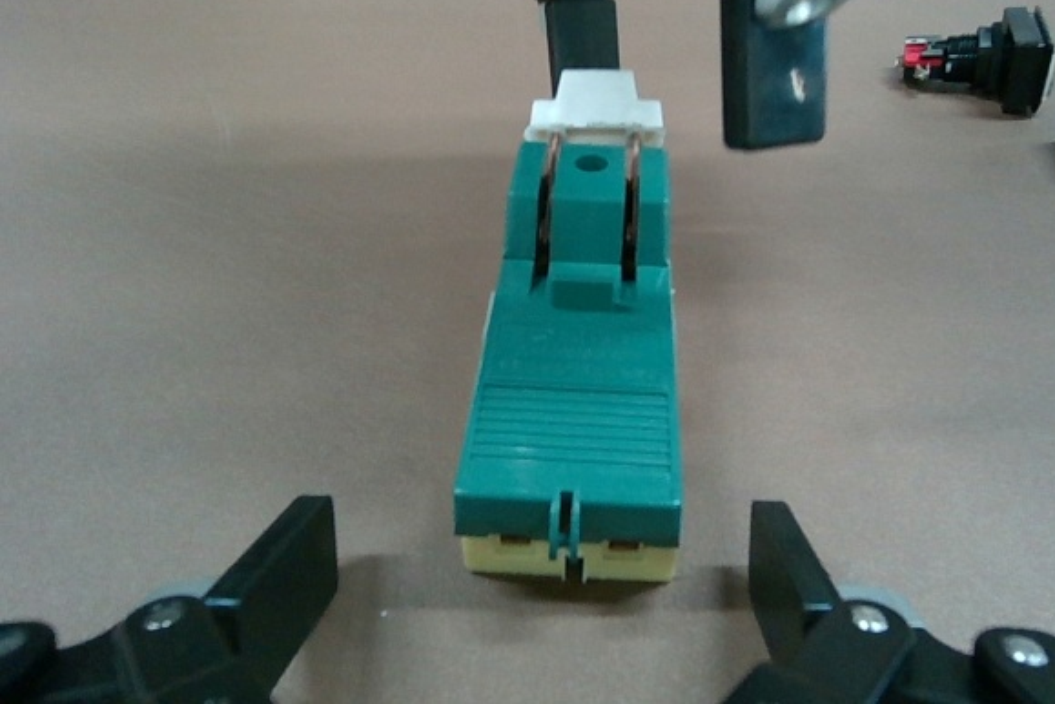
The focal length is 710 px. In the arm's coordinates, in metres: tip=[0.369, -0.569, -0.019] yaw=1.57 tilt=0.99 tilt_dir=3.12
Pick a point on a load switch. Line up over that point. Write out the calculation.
Load switch: pixel (574, 378)
Where the gripper would land: (544, 541)
Offset right in the picture ~ 0.007 m
Offset up in the picture ~ 0.016 m
Picture right, in the arm's axes = (cos(yaw), sin(yaw)) = (cos(1.57), sin(1.57)) = (0.001, 1.000)
Picture up, in the arm's axes = (-sin(yaw), cos(yaw)) = (-1.000, 0.001)
Move = offset right * picture right + offset up * picture up = 0.007 * (0.001, 1.000) + 0.016 * (-1.000, 0.001) = (-0.016, 0.007) m
New position = tip + move = (0.369, -0.569) + (-0.016, 0.007) = (0.353, -0.562) m
Distance to move = sqrt((-0.016)**2 + 0.007**2) = 0.017 m
Lined up before moving (within 0.02 m)? 0.017 < 0.02, so yes
